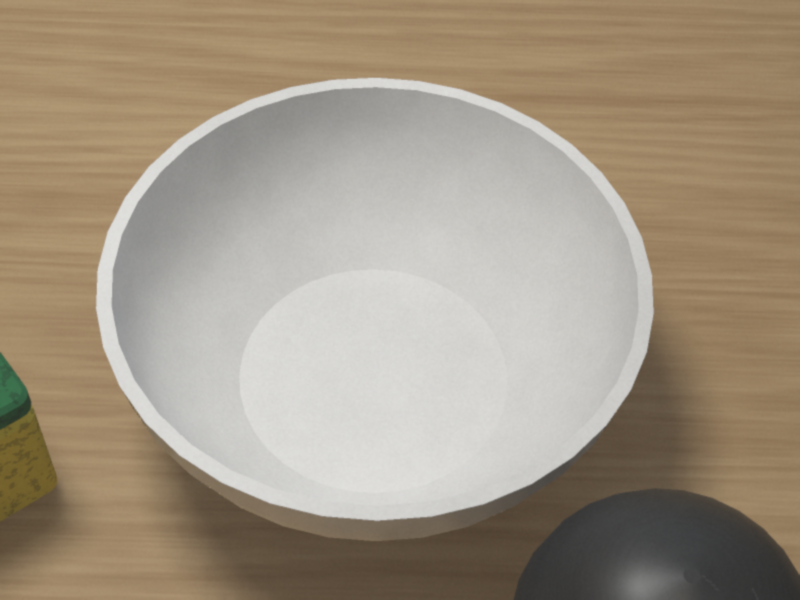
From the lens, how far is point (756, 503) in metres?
0.296

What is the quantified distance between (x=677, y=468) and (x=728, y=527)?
67mm

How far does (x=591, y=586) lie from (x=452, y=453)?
0.073 meters

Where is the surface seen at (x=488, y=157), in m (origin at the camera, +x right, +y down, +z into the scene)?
(0.020, -0.033, 0.314)

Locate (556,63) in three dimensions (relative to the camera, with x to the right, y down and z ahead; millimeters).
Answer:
(43, -66, 377)

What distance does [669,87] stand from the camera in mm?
373

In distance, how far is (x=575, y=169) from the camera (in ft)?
0.979

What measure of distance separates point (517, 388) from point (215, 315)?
0.070 metres

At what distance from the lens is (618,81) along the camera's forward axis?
1.227 feet

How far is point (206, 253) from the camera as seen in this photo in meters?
0.309

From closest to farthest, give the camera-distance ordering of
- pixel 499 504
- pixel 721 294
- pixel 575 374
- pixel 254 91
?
pixel 499 504 → pixel 575 374 → pixel 721 294 → pixel 254 91

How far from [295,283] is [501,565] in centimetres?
8.4

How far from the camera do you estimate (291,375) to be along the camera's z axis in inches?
12.11

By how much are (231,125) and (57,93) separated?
0.274 feet

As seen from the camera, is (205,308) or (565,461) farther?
(205,308)

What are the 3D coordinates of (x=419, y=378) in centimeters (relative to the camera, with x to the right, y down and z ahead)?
(0.4, 1.8, 30.8)

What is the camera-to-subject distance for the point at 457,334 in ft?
1.036

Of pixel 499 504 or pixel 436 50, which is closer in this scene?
pixel 499 504

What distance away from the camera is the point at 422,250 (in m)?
0.325

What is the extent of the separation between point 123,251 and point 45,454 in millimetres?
45

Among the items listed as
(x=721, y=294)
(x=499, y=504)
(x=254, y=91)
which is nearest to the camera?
(x=499, y=504)

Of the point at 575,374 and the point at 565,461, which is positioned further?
the point at 575,374

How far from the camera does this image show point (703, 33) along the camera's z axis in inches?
15.23
